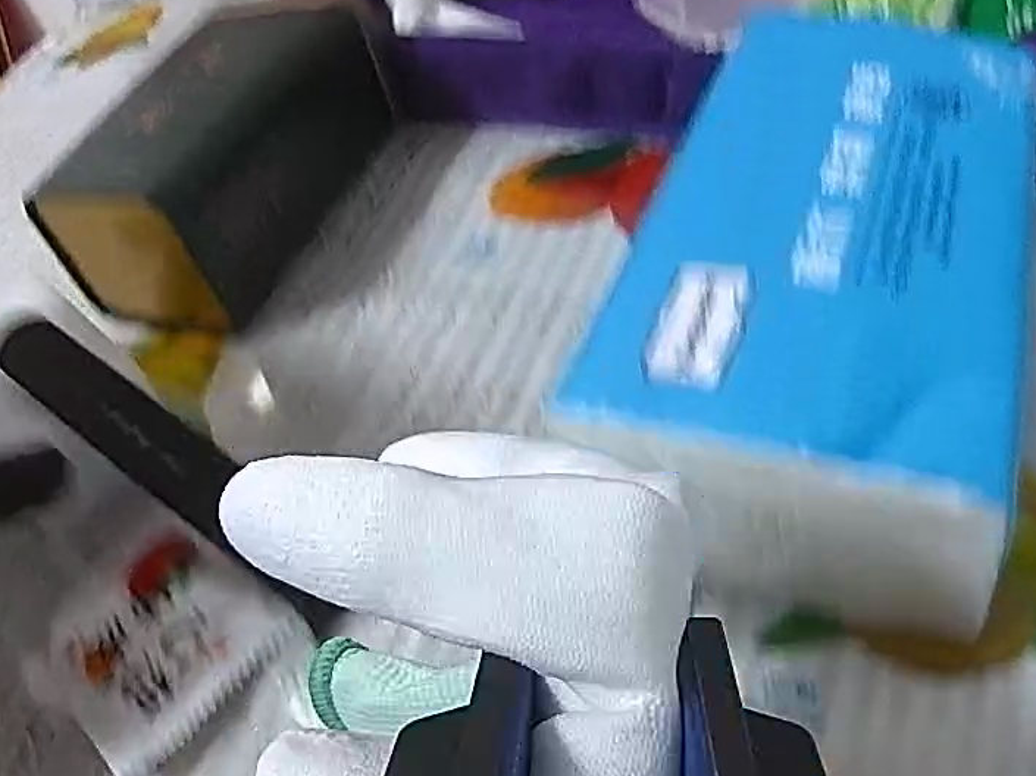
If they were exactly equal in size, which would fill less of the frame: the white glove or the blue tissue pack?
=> the blue tissue pack
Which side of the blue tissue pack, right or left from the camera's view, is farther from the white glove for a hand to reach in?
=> right
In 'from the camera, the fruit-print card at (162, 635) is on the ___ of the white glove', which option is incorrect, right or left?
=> right
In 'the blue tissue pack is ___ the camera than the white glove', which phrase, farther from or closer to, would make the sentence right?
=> farther from
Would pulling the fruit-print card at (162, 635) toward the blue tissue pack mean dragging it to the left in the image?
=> no
